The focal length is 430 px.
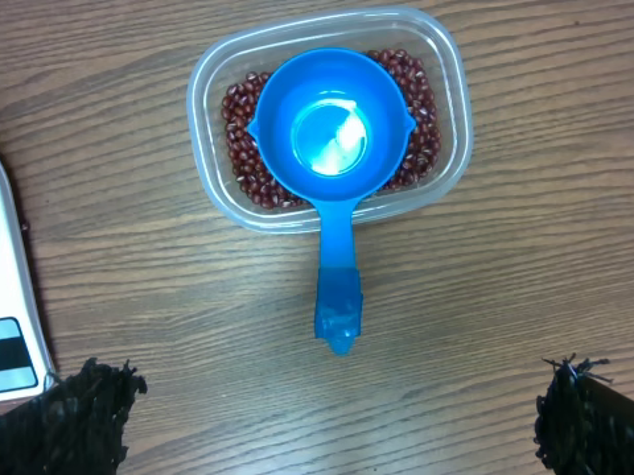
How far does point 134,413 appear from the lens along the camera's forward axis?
334 mm

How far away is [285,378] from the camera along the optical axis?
0.329 metres

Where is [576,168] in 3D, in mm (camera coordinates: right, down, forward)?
(196, -52, 310)

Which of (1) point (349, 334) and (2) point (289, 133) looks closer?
(1) point (349, 334)

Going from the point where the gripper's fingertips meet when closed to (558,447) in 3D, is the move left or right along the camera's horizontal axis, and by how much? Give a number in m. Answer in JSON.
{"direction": "right", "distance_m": 0.046}

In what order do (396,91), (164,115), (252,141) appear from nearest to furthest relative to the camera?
(396,91) → (252,141) → (164,115)

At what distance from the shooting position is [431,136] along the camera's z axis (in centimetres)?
26.5

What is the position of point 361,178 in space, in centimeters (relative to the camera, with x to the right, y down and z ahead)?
(2.7, -3.5, 25.4)

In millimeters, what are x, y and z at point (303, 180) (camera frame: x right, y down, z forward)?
(-8, -35, 261)

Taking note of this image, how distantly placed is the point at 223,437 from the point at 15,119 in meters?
0.280

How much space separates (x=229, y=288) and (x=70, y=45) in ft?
0.677

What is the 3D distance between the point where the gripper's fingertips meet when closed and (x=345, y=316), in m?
0.142

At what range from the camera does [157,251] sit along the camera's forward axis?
323 millimetres

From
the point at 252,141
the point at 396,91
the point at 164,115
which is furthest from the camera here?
the point at 164,115

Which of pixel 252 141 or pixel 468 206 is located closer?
pixel 252 141

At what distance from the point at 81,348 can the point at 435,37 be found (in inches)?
12.86

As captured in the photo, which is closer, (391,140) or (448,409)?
(391,140)

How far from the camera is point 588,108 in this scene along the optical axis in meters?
0.306

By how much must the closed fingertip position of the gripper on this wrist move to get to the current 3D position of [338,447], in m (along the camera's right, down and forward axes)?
(0.012, 0.130, 0.239)

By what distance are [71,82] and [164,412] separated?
0.253 m

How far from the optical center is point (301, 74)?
0.817 feet

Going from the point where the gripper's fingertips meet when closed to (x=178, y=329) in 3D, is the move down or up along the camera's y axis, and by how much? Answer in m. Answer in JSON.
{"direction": "down", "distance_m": 0.034}

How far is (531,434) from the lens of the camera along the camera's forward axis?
1.078 ft

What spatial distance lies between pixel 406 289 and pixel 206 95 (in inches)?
7.56

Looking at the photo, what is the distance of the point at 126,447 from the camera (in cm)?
34.4

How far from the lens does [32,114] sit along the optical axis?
0.316 m

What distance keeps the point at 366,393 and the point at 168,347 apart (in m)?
0.155
